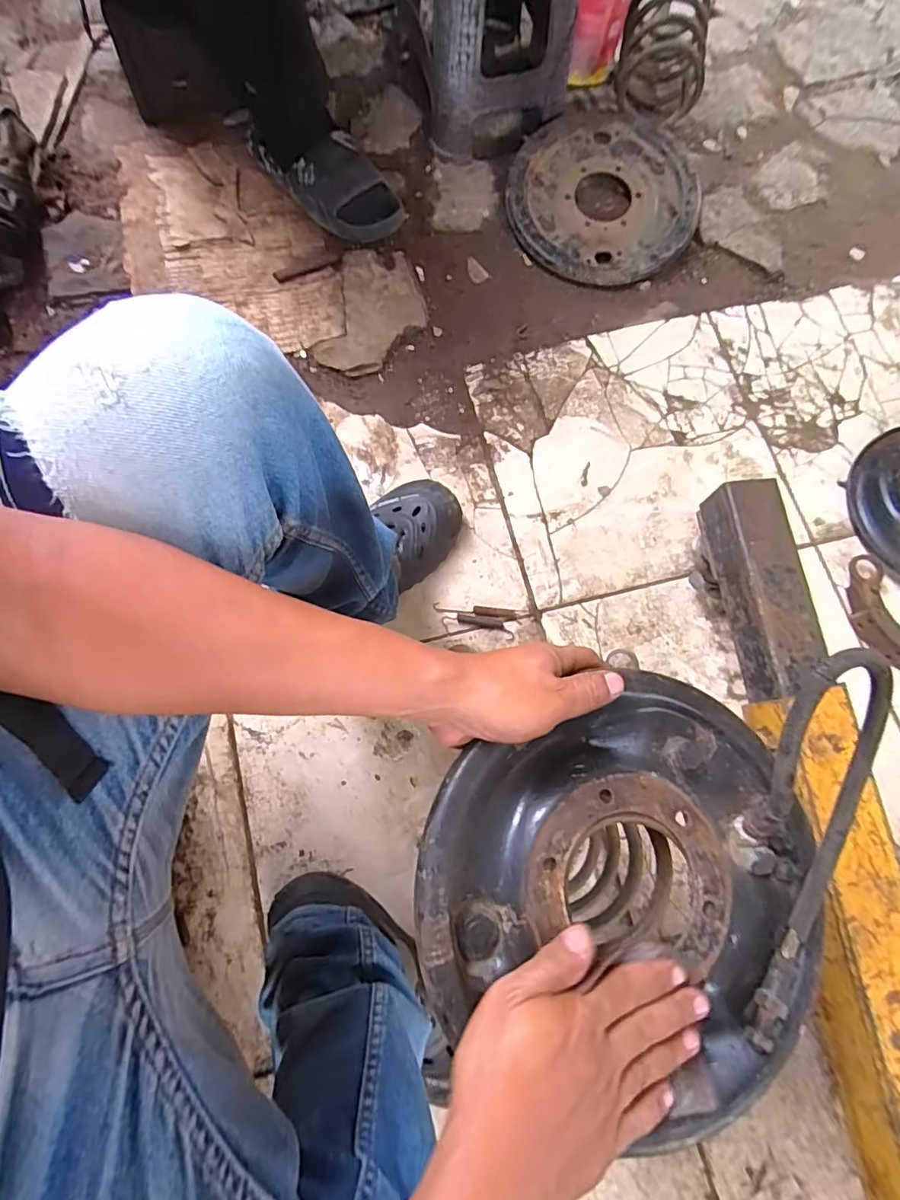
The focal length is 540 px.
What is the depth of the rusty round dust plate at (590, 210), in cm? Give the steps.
Edges: (504, 199), (701, 199)
Actual span: about 30.7 cm
Apparent span = 701 - 504 = 197 px
Distance = focal length * actual span / apparent span = 540 * 30.7 / 197 = 84.2 cm
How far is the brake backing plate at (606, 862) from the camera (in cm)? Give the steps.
Edges: (627, 672), (627, 1155)
Actual span: about 30.5 cm
Apparent span = 1155 - 672 = 483 px
Distance = focal length * actual span / apparent span = 540 * 30.5 / 483 = 34.1 cm
